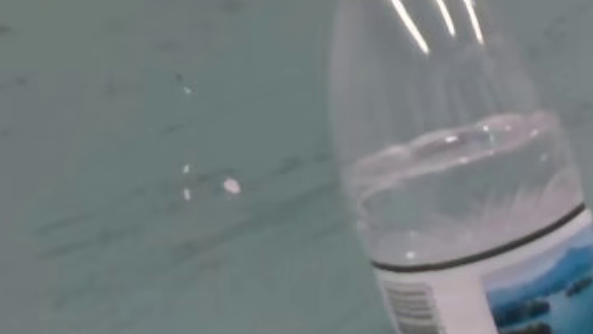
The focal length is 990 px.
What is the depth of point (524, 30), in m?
0.63
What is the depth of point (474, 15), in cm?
26.9
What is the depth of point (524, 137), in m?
0.26
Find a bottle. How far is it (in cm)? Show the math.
Position in the image: (462, 188)
Edges: (363, 245), (579, 176)
Apparent size = sqrt((579 - 363)^2 + (245 - 176)^2) = 227 px
Physical size: about 6.1 cm
Depth = focal length * physical size / apparent size = 990 * 6.1 / 227 = 26.6 cm
